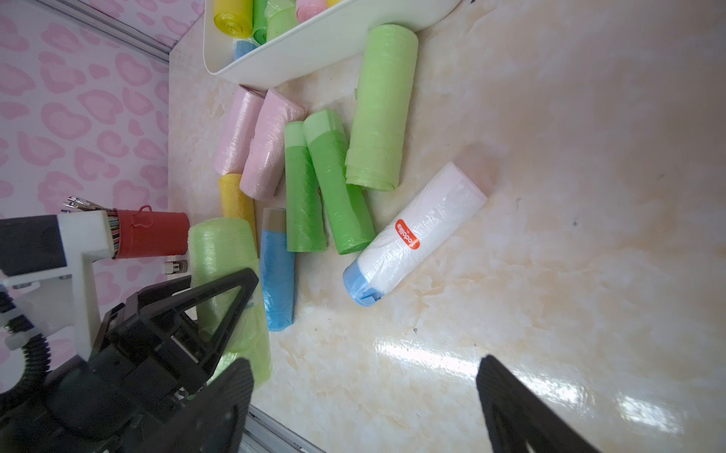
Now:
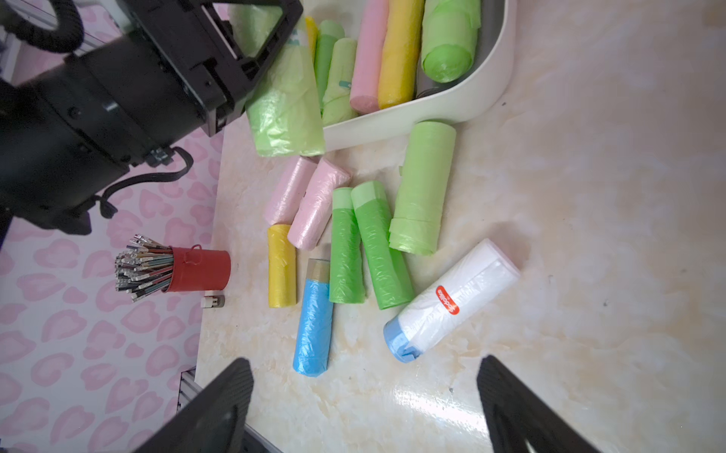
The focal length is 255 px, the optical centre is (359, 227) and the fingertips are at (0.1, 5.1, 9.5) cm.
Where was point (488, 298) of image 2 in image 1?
[451, 228]
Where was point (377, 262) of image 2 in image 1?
[333, 202]
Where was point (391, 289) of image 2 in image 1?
[349, 230]
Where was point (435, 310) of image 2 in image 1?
[394, 246]
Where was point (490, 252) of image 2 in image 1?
[453, 175]
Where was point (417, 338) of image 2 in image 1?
[377, 279]
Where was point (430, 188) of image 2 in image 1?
[388, 108]
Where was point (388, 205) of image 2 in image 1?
[346, 139]
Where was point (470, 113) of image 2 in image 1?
[434, 11]
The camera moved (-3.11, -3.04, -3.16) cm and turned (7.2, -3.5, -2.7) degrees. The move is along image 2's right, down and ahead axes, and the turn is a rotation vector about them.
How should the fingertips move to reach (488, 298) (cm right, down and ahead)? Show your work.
Match in image 1: (451, 228)
Lens distortion: small, but non-square pixels can throw off triangulation
Depth ≈ 23.1 cm
Right of the camera ≈ 11.7 cm
Down from the camera ≈ 6.0 cm
Offset = (right, down, depth) - fingertips = (11.7, 6.0, 23.1) - (0.1, 5.1, 9.5) = (11.6, 0.9, 13.6) cm
Between the fingers? no
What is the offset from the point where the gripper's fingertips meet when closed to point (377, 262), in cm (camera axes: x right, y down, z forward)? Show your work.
Match in image 1: (333, 202)
Lens distortion: small, but non-square pixels can throw off triangulation
Depth ≈ 29.9 cm
Right of the camera ≈ 2.0 cm
Down from the camera ≈ 3.9 cm
Offset = (right, down, depth) - fingertips = (2.0, 3.9, 29.9) - (0.1, 5.1, 9.5) = (1.9, -1.2, 20.4) cm
Between the fingers? no
